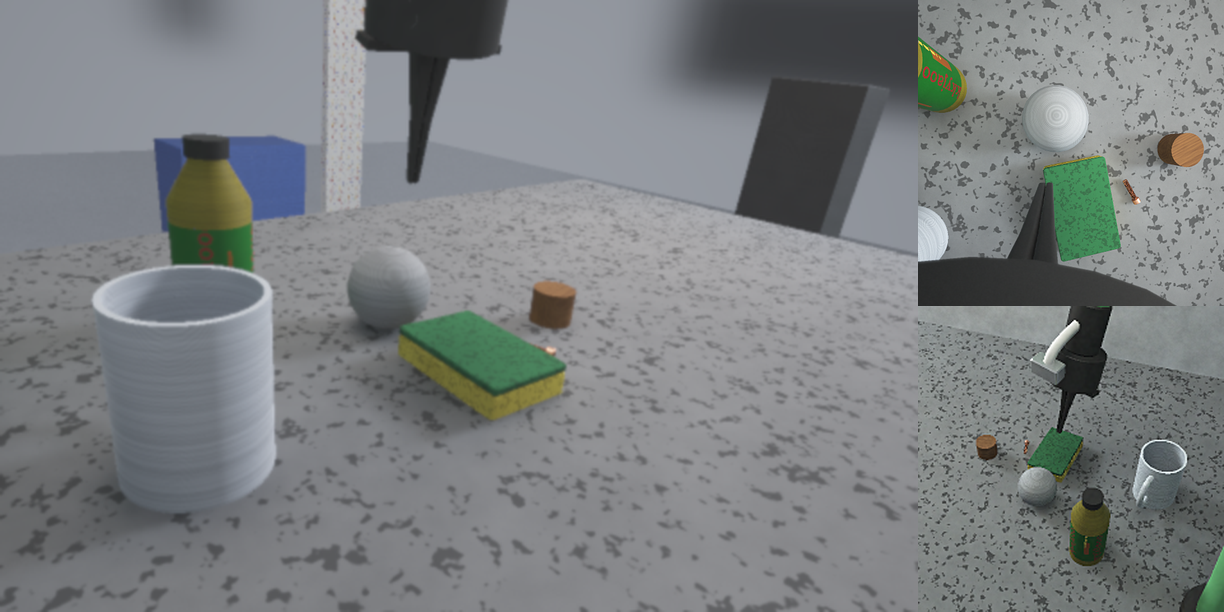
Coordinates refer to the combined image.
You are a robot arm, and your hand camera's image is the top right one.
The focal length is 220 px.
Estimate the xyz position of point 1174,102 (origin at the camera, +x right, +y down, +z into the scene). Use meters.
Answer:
(0.127, -0.062, 0.265)

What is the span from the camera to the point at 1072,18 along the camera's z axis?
0.247 m

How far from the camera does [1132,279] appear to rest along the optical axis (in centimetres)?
27.2

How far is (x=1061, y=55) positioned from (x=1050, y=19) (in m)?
0.041

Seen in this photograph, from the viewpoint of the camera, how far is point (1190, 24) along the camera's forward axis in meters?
0.262

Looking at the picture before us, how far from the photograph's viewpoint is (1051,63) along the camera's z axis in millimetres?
248

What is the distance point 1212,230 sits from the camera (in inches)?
11.00

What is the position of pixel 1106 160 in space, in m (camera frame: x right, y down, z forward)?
(0.043, 0.010, 0.260)

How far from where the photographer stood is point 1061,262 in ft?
0.858

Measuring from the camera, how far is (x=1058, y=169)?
230mm

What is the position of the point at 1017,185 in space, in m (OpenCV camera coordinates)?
(-0.062, 0.038, 0.251)

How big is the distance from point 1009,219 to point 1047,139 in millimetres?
119

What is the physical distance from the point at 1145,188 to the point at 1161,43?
0.177m

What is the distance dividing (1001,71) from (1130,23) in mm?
161

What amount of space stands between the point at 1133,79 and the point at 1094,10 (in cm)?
9.1

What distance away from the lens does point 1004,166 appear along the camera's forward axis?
0.248m

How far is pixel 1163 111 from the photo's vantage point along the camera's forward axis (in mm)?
264
